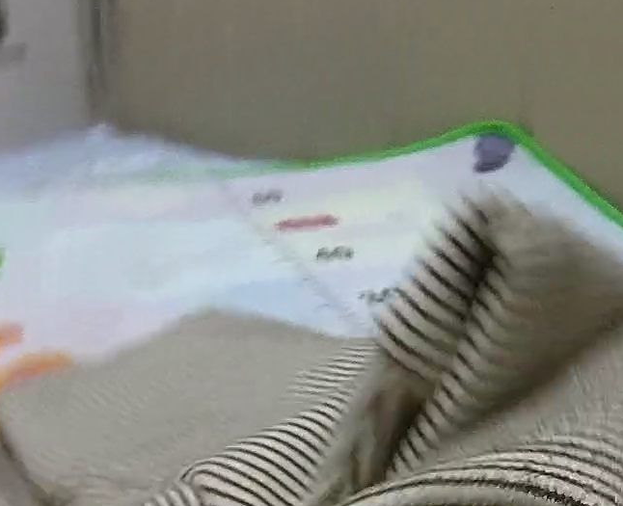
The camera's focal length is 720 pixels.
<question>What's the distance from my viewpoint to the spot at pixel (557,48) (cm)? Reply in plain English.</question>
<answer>From the lens, the spot at pixel (557,48) is about 64.8 centimetres away.</answer>
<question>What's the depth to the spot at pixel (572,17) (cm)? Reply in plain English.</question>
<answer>The spot at pixel (572,17) lies at roughly 62.8 centimetres from the camera.</answer>
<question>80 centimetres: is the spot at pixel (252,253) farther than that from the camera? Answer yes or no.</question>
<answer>no</answer>
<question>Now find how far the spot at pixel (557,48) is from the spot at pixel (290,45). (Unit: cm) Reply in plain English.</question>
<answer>The real-world distance between the spot at pixel (290,45) and the spot at pixel (557,48) is approximately 43.9 centimetres.</answer>
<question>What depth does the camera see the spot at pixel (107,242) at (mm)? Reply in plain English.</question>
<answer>The camera is separated from the spot at pixel (107,242) by 639 millimetres.</answer>
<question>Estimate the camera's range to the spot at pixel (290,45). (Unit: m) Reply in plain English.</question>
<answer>Along the camera's viewing axis, the spot at pixel (290,45) is 0.992 metres out.</answer>
